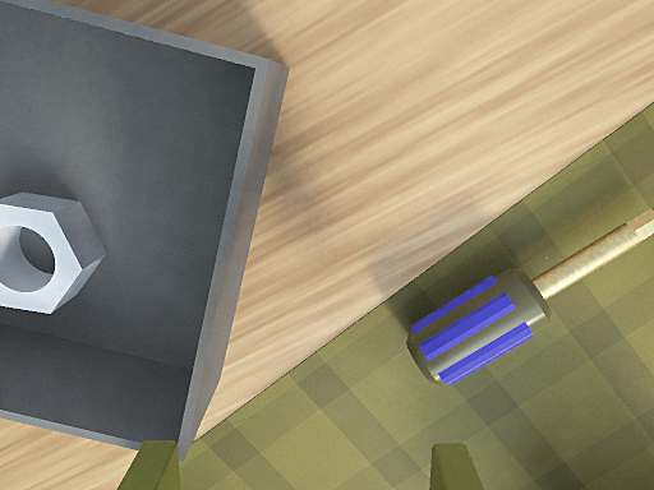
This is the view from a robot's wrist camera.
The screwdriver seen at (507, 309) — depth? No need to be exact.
19 cm

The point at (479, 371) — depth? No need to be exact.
22 cm

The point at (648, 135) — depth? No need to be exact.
19 cm

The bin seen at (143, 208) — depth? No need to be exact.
21 cm

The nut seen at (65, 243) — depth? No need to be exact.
19 cm

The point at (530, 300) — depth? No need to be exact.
19 cm

